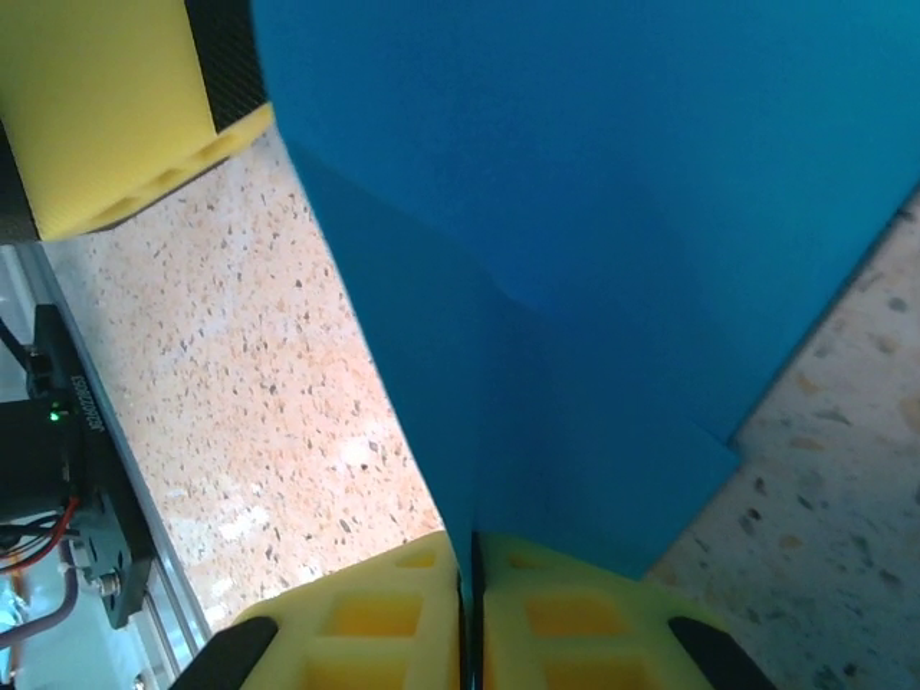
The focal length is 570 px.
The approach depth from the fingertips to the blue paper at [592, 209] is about 0.5 inches.
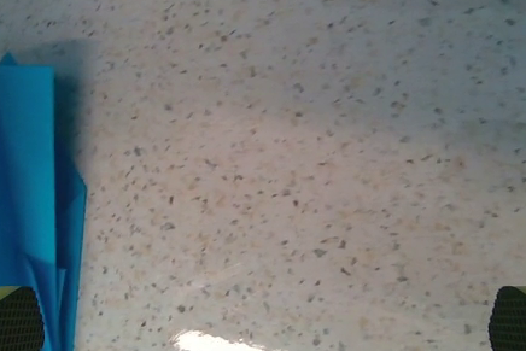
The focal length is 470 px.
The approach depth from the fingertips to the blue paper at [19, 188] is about 4.8 inches.
